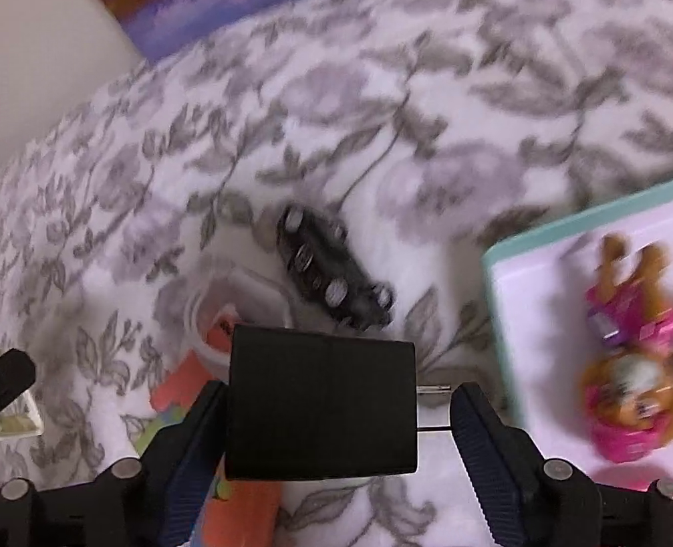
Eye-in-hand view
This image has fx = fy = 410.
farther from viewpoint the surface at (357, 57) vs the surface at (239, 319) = the surface at (357, 57)
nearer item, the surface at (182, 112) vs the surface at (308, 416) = the surface at (308, 416)
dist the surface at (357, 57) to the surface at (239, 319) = 0.19 meters
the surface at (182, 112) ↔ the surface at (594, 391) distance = 0.36 meters
